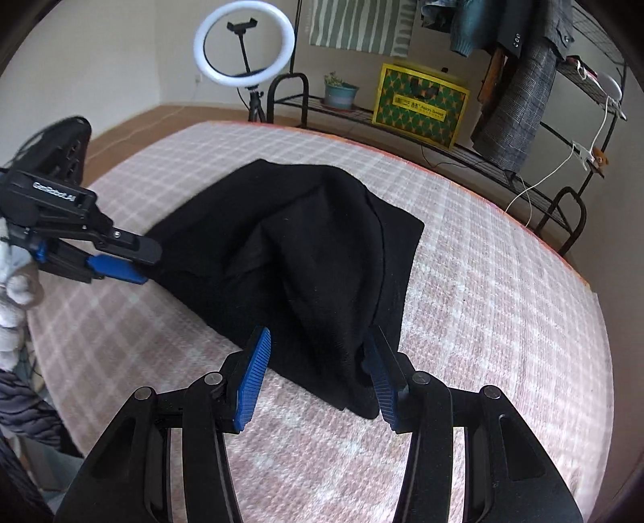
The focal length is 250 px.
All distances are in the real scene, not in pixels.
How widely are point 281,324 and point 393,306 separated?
0.092m

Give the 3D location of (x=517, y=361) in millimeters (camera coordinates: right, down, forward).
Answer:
(211, 99, 183)

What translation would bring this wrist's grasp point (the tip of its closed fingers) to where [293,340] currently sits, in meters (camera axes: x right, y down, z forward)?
(-0.019, 0.016, 0.043)

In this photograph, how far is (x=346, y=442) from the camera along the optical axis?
0.452 ft

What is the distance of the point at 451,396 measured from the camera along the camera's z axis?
0.203ft

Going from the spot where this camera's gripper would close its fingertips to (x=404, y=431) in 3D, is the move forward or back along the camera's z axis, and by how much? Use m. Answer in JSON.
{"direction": "back", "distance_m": 0.065}

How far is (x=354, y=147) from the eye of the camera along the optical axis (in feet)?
1.438

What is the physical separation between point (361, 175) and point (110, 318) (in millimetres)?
380

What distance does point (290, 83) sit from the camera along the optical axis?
107.1cm

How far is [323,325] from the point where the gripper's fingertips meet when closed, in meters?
0.036

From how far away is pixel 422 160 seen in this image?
105.6 centimetres

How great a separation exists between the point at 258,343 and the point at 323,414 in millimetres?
92

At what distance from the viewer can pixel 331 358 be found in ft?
0.518

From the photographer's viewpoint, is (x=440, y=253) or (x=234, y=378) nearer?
(x=234, y=378)

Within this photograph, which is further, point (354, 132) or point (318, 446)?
point (354, 132)

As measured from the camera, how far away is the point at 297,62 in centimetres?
95.5

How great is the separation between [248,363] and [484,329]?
232mm

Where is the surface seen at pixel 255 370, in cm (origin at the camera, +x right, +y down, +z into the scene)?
(-2.4, 3.9, 8.8)

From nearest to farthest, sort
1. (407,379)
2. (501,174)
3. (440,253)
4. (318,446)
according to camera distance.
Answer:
(407,379) < (318,446) < (440,253) < (501,174)

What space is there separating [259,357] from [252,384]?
16 millimetres

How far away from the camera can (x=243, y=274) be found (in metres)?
0.197

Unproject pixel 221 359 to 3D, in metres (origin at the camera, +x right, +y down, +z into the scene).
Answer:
(-0.072, 0.069, 0.166)

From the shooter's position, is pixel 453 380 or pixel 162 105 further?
pixel 162 105

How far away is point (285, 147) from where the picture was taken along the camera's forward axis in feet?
1.359

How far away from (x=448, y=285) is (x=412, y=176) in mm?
236

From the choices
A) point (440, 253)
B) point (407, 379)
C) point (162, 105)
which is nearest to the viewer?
point (407, 379)

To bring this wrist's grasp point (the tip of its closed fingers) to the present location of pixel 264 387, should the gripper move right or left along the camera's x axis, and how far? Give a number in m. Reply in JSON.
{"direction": "left", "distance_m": 0.039}
